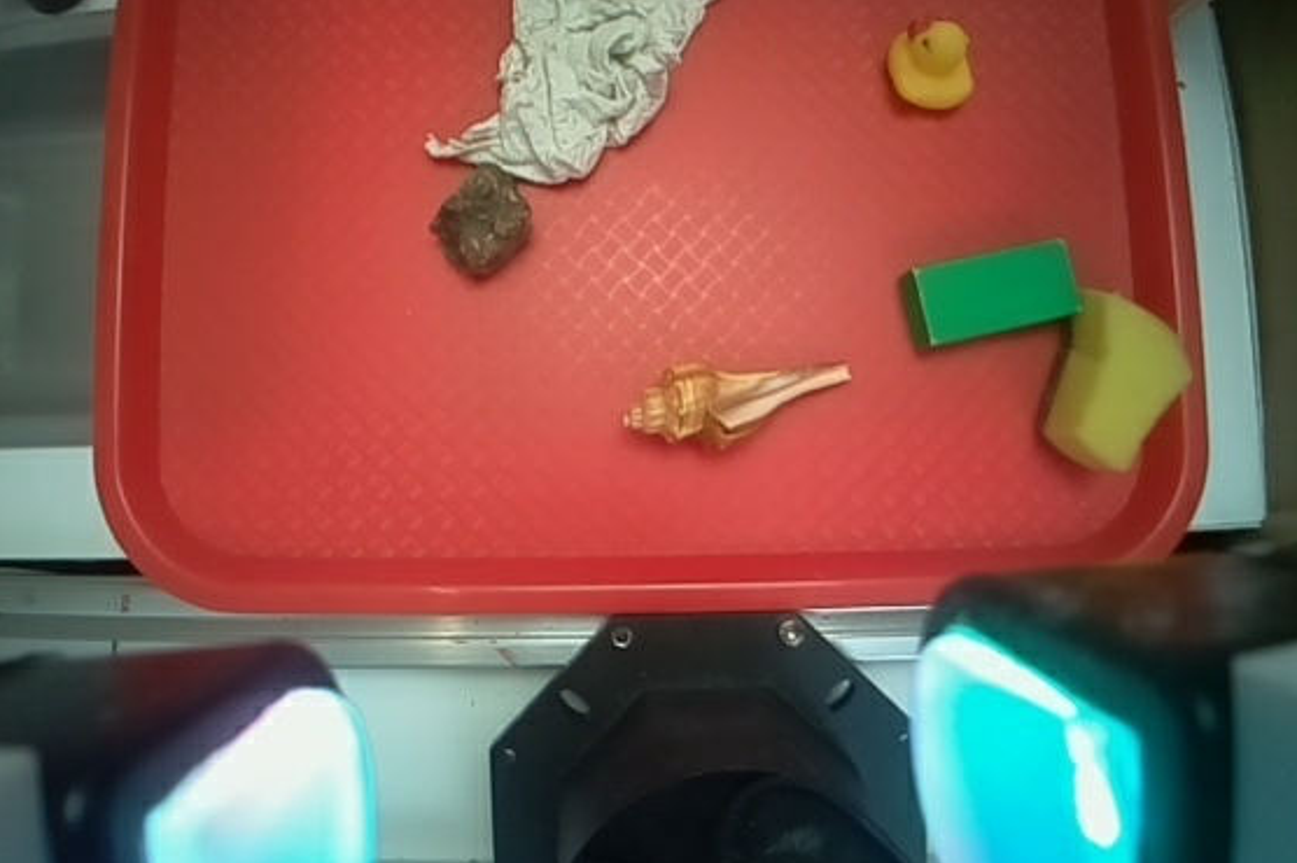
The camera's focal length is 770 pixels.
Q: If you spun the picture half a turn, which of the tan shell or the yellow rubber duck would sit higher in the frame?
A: the tan shell
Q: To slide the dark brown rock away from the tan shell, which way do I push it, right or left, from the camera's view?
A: left
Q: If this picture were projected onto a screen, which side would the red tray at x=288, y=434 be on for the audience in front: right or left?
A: left
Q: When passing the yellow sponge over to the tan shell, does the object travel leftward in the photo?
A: yes
